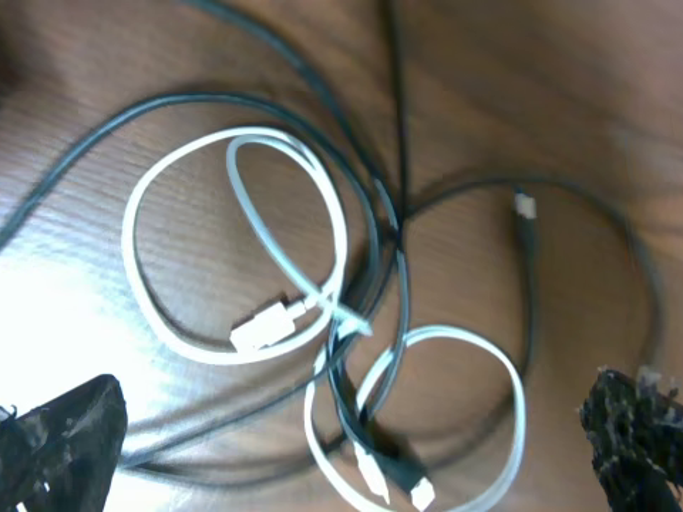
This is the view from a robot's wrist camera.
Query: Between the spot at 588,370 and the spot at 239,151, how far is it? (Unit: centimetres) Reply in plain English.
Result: Roughly 22.7 cm in a straight line.
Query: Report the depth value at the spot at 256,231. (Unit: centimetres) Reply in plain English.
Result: Roughly 19.7 cm from the viewpoint.
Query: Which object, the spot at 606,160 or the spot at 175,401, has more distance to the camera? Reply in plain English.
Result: The spot at 606,160 is further.
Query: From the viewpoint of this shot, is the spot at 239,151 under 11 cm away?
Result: Nope.
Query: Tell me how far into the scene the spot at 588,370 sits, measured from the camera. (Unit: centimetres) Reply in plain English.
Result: Estimated at 26.4 cm.
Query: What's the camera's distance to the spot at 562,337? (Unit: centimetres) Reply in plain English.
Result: Somewhere near 25.4 cm.
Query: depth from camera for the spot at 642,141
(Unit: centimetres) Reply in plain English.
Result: 24.5 cm, roughly.
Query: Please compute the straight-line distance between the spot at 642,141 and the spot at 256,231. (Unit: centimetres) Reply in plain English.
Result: It comes to 21.1 cm.
